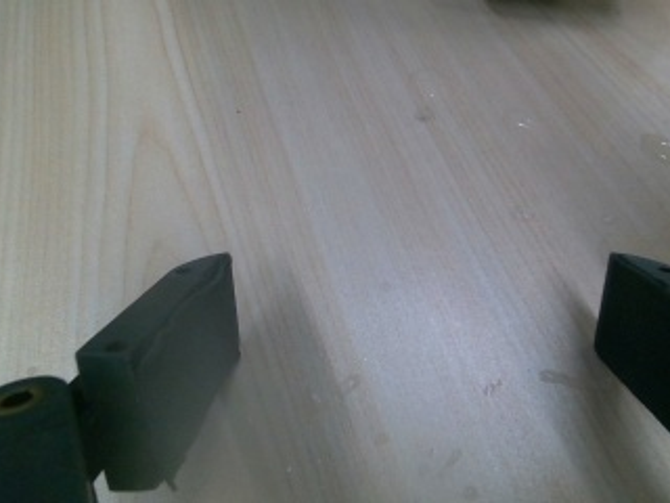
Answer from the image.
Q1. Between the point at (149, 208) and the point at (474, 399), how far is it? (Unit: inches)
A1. Roughly 3.7 inches

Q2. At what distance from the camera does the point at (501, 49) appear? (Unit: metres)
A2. Roughly 0.146 metres

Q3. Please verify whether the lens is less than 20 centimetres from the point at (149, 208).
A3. Yes

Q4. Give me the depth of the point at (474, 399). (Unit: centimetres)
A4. Roughly 9.4 centimetres

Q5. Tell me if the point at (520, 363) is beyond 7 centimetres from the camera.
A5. Yes

